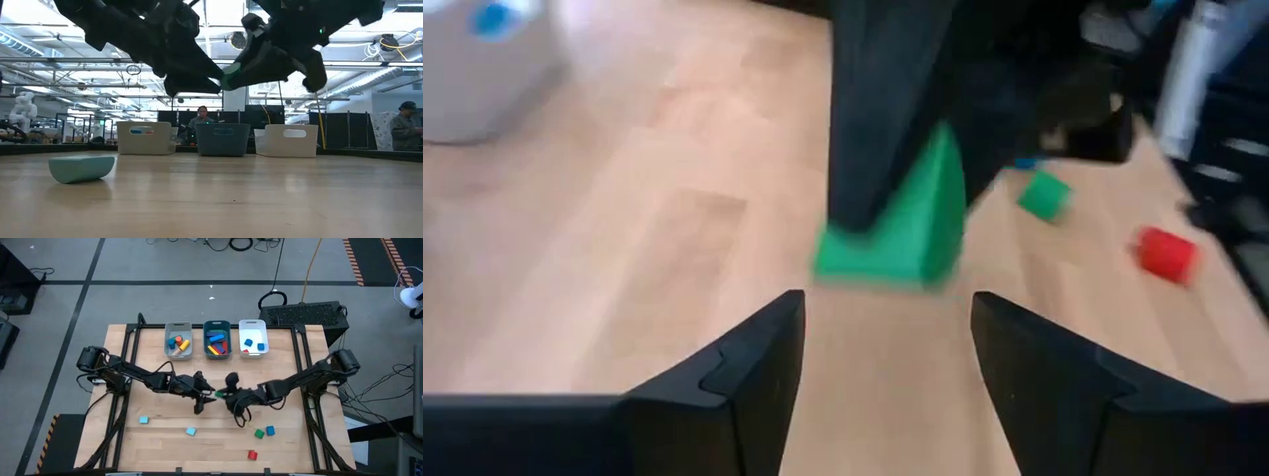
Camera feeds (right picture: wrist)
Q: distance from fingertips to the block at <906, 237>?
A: ~2.5 cm
